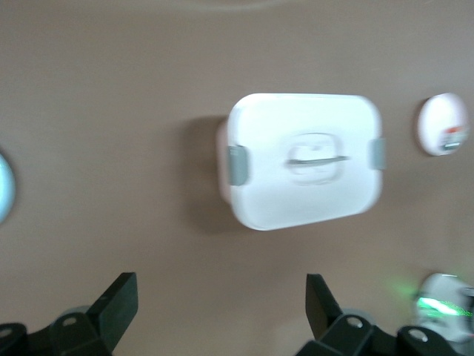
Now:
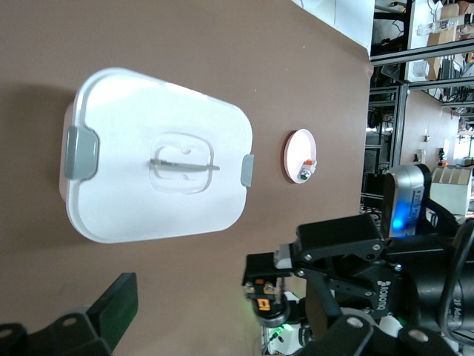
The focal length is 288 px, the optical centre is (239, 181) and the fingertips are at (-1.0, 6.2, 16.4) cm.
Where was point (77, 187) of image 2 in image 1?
[239, 191]
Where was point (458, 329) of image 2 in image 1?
out of view
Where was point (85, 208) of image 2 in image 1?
[247, 206]
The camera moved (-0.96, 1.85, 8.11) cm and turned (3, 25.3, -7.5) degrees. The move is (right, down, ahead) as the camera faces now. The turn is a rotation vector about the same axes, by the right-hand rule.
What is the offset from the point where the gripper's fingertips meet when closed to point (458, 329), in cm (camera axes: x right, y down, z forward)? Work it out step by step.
In image 1: out of view, so can't triangulate
Depth ≈ 20.7 cm
Right of the camera ≈ 15.9 cm
Down from the camera ≈ 10.7 cm
Offset = (right, down, depth) - fingertips = (15.9, 10.7, 20.7) - (-1.0, 6.2, 16.4) = (16.9, 4.5, 4.3) cm
Would closing now pinch that exact spot? no
